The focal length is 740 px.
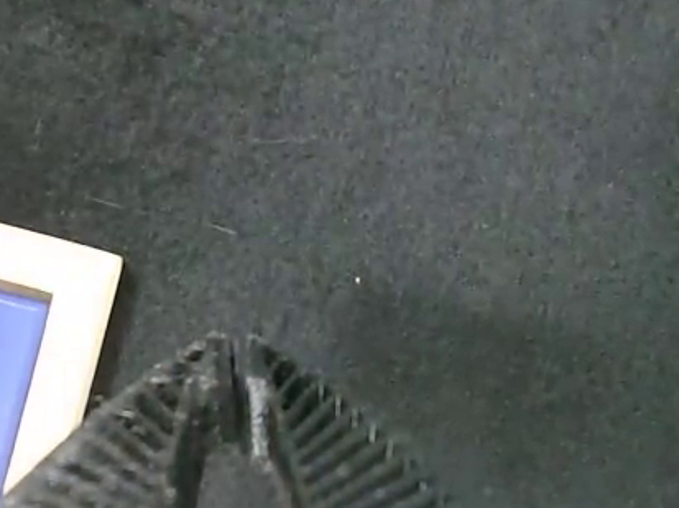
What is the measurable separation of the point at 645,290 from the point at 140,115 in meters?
0.115

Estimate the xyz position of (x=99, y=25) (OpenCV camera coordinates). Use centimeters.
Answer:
(-5.0, -4.8, 15.5)

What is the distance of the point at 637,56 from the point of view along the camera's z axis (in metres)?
0.167

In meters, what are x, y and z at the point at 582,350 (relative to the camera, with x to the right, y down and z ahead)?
(0.053, 0.021, 0.166)

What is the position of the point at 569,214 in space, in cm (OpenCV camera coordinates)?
(5.0, -0.9, 16.6)

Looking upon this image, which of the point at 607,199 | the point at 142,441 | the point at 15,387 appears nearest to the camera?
the point at 142,441

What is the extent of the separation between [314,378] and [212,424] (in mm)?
17

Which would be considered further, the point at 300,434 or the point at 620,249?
the point at 620,249

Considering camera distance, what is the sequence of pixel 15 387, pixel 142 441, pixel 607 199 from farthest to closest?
pixel 607 199
pixel 15 387
pixel 142 441

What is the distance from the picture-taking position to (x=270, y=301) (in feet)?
0.522

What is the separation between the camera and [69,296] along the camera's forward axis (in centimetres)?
15.0

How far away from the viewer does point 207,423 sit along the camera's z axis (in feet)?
0.368

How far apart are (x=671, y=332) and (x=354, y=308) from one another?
0.070m

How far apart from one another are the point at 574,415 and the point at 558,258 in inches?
1.35

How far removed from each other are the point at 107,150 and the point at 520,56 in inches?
3.57

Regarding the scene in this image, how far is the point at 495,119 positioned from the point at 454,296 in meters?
0.039

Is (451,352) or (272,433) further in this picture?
(451,352)

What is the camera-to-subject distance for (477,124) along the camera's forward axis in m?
0.164

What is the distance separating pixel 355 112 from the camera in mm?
161

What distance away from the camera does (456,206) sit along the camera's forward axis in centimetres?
16.3

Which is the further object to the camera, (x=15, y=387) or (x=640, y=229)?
(x=640, y=229)

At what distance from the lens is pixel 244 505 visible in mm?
159

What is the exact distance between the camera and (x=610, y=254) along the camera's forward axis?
16.7 centimetres
